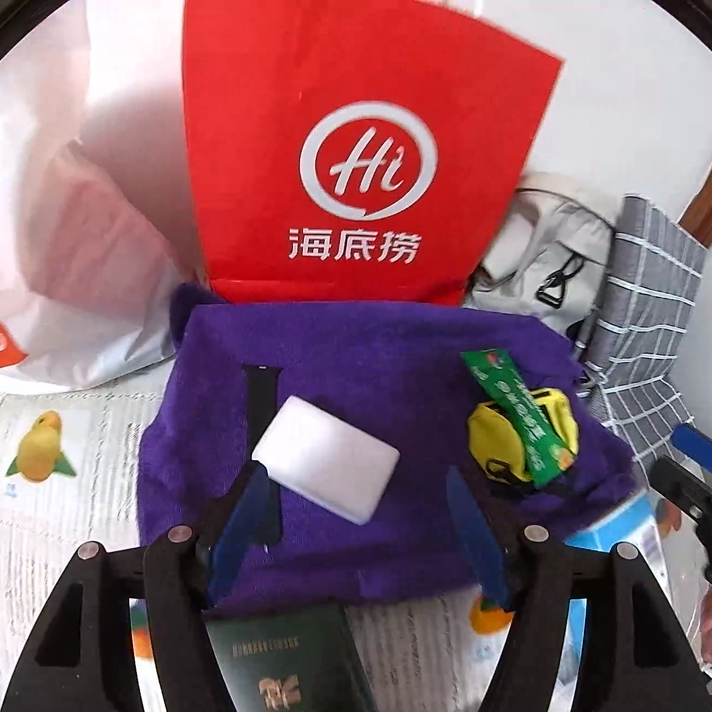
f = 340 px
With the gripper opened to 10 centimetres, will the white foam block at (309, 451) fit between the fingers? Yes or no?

Yes

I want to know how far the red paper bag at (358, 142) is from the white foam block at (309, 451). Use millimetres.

189 millimetres

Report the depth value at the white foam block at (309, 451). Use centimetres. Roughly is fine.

20 centimetres

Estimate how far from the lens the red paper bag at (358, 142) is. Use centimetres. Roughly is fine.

16 centimetres

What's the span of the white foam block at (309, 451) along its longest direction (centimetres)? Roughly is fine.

8 centimetres

